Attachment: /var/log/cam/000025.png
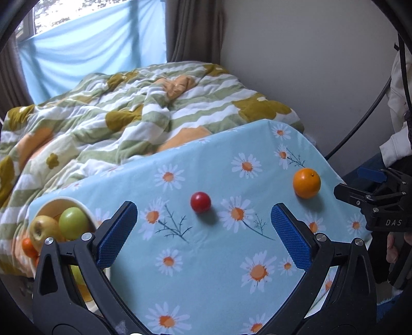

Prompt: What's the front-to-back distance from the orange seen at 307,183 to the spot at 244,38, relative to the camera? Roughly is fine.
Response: 0.62 m

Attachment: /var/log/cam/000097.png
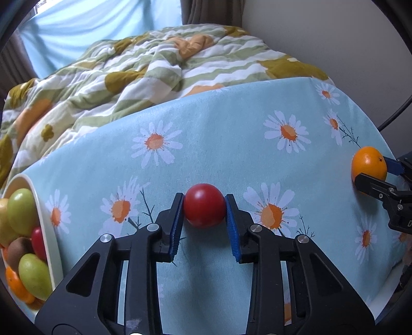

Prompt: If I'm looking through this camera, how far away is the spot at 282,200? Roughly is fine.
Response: 0.13 m

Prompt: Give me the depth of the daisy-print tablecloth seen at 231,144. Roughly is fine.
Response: 0.16 m

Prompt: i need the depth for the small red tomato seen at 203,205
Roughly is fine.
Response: 0.10 m

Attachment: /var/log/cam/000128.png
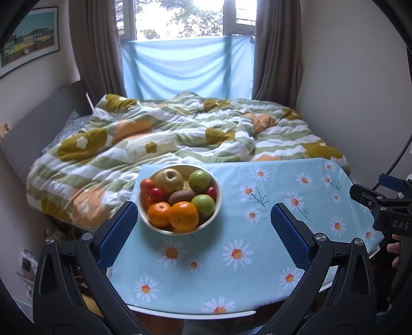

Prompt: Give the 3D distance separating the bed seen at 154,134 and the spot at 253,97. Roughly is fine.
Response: 1.12 m

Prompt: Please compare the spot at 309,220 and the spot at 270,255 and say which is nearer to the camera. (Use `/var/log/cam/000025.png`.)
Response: The spot at 270,255

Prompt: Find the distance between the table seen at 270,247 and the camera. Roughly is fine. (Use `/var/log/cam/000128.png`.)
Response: 0.28 m

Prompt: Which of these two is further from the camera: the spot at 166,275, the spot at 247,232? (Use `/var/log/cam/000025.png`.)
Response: The spot at 247,232

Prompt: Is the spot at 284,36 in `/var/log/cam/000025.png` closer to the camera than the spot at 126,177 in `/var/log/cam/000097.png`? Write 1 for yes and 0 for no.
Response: 0

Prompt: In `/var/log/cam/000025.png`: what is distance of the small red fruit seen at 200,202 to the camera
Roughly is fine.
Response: 0.22 m

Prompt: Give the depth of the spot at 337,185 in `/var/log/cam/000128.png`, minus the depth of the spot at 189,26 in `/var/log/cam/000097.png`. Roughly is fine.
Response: -0.40 m

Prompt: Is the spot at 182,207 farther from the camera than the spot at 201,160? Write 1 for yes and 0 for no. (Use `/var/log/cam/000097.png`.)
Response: 0

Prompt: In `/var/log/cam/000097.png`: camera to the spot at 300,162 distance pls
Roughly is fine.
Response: 0.15 m

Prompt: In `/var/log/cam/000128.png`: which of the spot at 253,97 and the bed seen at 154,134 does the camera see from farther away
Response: The spot at 253,97

